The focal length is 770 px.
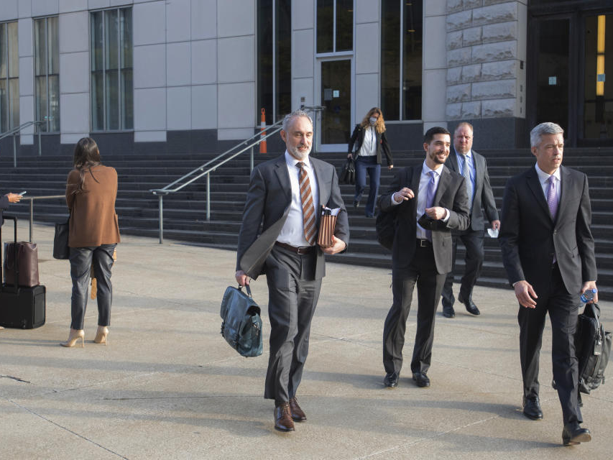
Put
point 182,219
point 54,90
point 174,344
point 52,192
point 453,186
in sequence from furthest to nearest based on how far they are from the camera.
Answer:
point 54,90
point 52,192
point 182,219
point 174,344
point 453,186

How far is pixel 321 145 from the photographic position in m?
20.8

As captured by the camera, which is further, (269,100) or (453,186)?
(269,100)

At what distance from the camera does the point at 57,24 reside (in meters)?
25.9

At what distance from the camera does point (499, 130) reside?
17.2 metres

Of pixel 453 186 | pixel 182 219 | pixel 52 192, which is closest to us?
pixel 453 186

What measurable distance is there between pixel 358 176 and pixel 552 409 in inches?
332

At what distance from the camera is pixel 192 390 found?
5450 millimetres

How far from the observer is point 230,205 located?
1571cm

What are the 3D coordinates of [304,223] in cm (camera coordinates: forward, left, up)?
(484, 1, 4)

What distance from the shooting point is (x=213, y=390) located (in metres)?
5.46

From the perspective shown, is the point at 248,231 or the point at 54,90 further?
the point at 54,90

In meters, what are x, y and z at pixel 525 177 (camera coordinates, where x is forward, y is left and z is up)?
(4.91, -1.39, 0.33)

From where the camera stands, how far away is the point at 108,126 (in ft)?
82.1

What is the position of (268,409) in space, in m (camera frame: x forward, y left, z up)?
(5.09, 0.25, -1.18)

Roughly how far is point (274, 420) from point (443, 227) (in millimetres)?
1803

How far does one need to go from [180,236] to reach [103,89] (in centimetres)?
1210

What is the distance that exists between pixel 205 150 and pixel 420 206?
1758 centimetres

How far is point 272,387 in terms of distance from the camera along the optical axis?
474 centimetres

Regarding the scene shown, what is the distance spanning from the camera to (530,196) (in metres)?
4.85

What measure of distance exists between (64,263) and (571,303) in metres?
8.61

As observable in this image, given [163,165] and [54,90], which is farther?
[54,90]

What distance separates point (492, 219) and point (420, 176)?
2.59 meters
